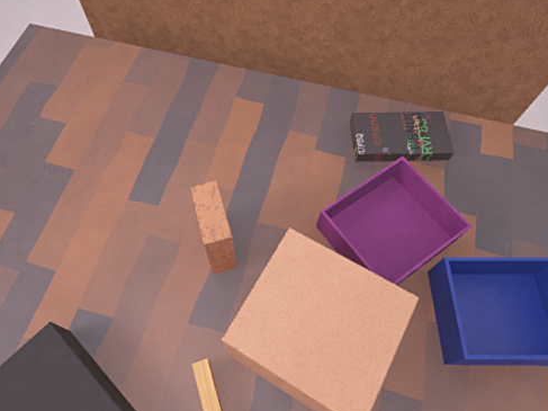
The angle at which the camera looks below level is 65°.
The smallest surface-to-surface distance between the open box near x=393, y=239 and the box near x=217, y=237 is 7.5 cm.
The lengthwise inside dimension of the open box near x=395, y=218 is 8.4 cm.
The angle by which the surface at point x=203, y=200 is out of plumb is 90°.
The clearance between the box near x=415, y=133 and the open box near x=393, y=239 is 1.4 cm.
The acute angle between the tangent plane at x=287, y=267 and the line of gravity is 90°.
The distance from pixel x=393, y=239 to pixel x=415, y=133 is 10.4 cm.
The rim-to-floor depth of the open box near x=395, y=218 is 3.0 cm.
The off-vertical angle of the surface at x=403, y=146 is 89°.
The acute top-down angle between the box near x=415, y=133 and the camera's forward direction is 84°.
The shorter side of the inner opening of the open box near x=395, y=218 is 7.3 cm.
